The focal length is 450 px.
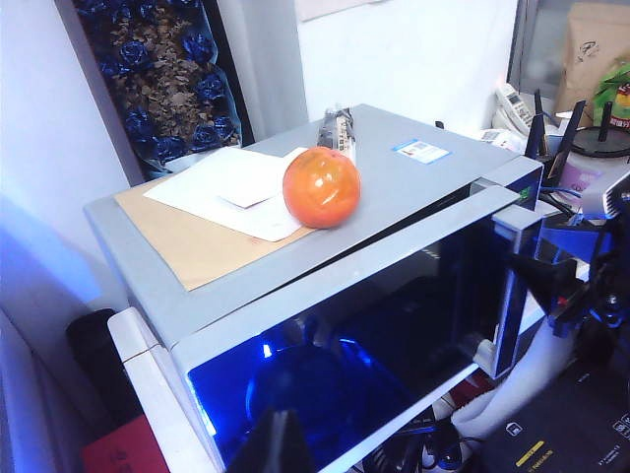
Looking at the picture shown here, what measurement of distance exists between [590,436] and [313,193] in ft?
2.265

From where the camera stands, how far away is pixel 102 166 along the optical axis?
0.847m

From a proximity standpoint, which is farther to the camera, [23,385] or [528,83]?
[528,83]

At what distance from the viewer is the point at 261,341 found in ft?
1.162

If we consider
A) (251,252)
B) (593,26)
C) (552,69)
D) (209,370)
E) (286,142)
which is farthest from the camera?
(552,69)

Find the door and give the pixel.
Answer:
[394,335]

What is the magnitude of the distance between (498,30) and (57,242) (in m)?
1.047

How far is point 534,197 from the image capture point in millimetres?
543

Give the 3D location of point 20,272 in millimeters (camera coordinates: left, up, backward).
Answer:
(570, -66, -843)

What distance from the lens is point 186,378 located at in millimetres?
327

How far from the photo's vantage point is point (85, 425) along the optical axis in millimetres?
933

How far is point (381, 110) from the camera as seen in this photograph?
0.698m

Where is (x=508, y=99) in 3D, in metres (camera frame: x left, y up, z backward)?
(-0.454, 0.340, -1.103)

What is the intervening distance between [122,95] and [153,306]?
18.03 inches

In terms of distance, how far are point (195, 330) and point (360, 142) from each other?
1.172 feet

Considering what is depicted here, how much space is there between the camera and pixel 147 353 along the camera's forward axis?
27.99 inches

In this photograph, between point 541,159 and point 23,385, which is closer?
point 23,385

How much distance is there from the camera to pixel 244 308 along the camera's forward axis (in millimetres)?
365
